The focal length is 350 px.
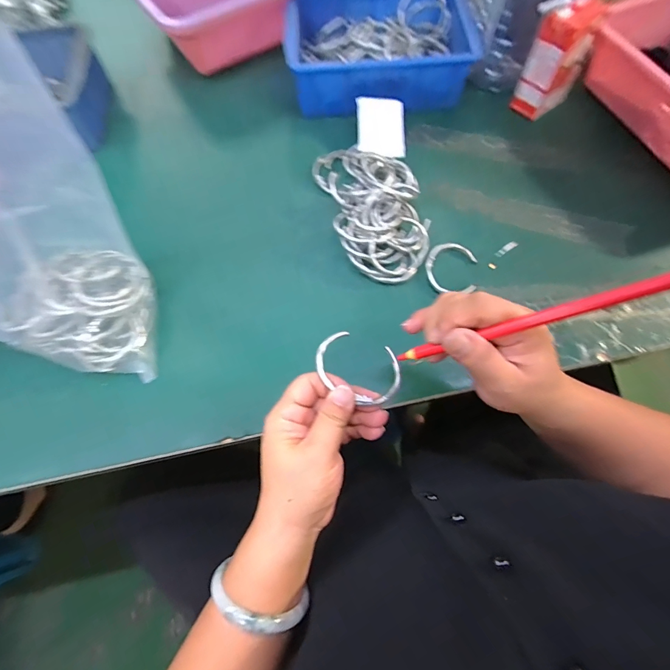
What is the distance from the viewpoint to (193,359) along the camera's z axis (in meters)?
0.379

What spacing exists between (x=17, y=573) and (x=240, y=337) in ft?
3.338

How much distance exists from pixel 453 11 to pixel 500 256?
0.364 m

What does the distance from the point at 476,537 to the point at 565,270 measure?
1.007 ft

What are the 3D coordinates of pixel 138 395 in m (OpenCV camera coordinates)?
(-0.197, 0.061, 0.356)

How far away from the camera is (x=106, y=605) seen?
3.298 feet

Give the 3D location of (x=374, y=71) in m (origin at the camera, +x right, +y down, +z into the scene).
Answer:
(0.052, -0.345, 0.463)

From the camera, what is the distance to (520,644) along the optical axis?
0.521 feet

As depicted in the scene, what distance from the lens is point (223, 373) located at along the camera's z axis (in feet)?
1.268

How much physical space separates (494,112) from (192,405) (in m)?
0.590

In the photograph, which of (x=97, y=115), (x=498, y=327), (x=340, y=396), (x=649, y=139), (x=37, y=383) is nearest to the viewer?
(x=498, y=327)

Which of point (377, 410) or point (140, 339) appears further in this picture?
point (140, 339)

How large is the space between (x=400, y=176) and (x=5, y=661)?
51.44 inches

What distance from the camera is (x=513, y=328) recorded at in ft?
0.719

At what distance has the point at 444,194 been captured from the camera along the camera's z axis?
436mm

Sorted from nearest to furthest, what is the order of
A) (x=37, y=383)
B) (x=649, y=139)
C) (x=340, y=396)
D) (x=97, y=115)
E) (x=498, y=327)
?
(x=498, y=327) → (x=340, y=396) → (x=37, y=383) → (x=649, y=139) → (x=97, y=115)

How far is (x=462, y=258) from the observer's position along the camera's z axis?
0.402 meters

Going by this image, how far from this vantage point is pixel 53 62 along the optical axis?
460 millimetres

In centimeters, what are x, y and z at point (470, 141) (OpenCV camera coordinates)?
(17.8, -25.5, 46.7)

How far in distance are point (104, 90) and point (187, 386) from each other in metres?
0.469

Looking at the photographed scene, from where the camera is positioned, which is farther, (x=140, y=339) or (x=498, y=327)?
(x=140, y=339)

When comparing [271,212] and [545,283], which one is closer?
[545,283]

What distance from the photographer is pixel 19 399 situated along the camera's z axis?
0.349 m
